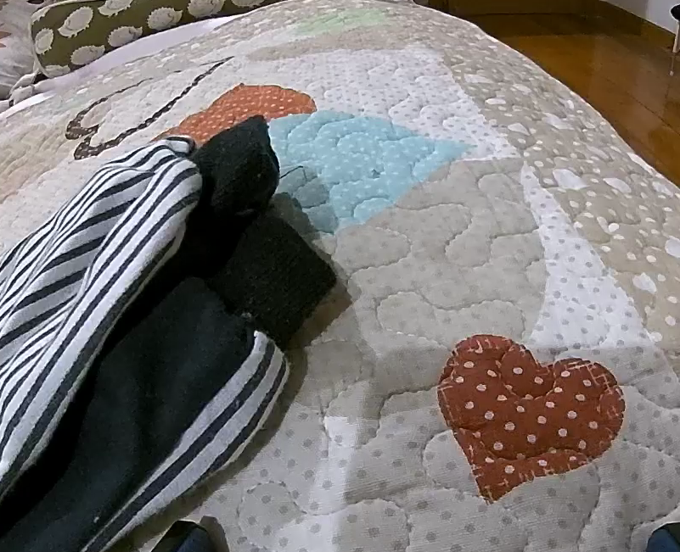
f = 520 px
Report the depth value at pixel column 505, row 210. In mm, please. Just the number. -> 167
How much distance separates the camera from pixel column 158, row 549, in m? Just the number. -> 0.089
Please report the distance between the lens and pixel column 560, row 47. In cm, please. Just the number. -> 198.8
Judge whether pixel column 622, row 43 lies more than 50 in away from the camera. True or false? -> true
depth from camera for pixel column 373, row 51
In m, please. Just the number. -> 0.294
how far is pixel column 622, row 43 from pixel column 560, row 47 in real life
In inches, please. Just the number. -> 15.1
